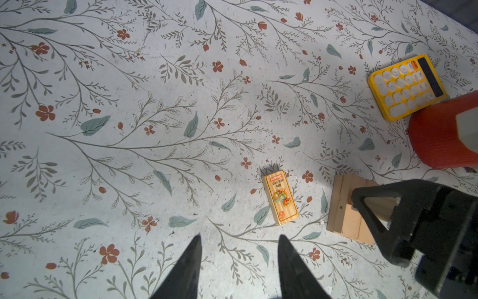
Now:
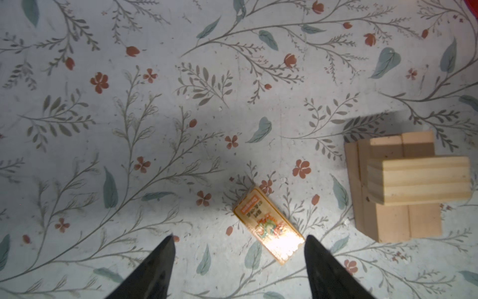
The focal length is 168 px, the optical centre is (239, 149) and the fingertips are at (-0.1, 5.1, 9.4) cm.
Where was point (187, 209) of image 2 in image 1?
[234, 164]
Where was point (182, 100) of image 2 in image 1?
[258, 102]
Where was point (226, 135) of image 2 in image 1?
[274, 135]
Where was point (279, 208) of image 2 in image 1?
[290, 190]
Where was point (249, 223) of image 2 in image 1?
[271, 189]
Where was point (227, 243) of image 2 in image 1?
[248, 198]
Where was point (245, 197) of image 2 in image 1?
[275, 172]
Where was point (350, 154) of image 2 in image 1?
[337, 181]
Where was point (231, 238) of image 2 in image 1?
[252, 196]
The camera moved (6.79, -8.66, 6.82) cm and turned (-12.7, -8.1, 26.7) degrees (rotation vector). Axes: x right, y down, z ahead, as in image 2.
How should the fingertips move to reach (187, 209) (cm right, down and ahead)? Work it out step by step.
Match in image 1: (234, 164)
Lens distortion: small
Without the rotation = (234, 164) rotated by (12.7, 8.1, -26.7) degrees = (256, 123)
Parallax in y = 123 − 209 = -86 px
Pixels from centre = 123 − 149 = -26 px
Depth = (focal length × move down − pixels from centre × move ahead) ÷ parallax = (168 × (-8.66) − (-26) × 6.82) ÷ (-86) = (-1454.88 − (-177.32)) ÷ (-86) = -1277.56 ÷ (-86) = 14.9 cm
Right of the camera ≈ -4.5 cm
Down from the camera ≈ 4.9 cm
Offset = (right, down, depth) − fingertips = (-4.5, 4.9, 14.9) − (-0.1, 5.1, 9.4) = (-4.4, -0.2, 5.5) cm
Between the fingers? no
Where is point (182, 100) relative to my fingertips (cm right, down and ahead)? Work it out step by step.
Match in image 1: (258, 102)
Lens distortion: small
Without the rotation = (258, 102) rotated by (12.7, 8.1, -26.7) degrees = (249, 49)
Parallax in x = 249 − 182 = 67 px
Pixels from centre = 249 − 239 = 10 px
Depth = (focal length × move right − pixels from centre × move ahead) ÷ parallax = (168 × 6.79 − 10 × 6.82) ÷ 67 = (1140.72 − 68.2) ÷ 67 = 1072.52 ÷ 67 = 16.0 cm
Right of the camera ≈ -5.4 cm
Down from the camera ≈ -4.3 cm
Offset = (right, down, depth) − fingertips = (-5.4, -4.3, 16.0) − (-0.1, 5.1, 9.4) = (-5.3, -9.4, 6.6) cm
Between the fingers? no
